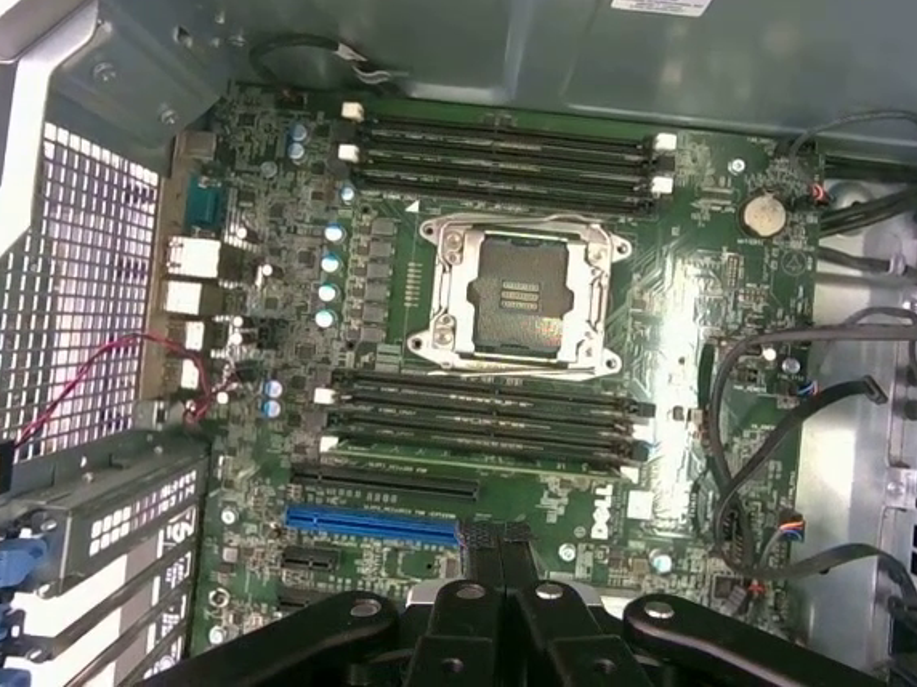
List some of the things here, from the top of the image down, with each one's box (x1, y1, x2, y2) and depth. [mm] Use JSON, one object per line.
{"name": "black cable", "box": [248, 32, 398, 86], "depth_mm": 291}
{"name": "green motherboard", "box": [184, 85, 822, 652], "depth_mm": 308}
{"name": "silver CPU socket", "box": [409, 213, 633, 381], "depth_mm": 308}
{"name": "black cable", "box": [712, 376, 887, 551], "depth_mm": 296}
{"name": "blue PCIe slot", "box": [285, 504, 458, 546], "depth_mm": 302}

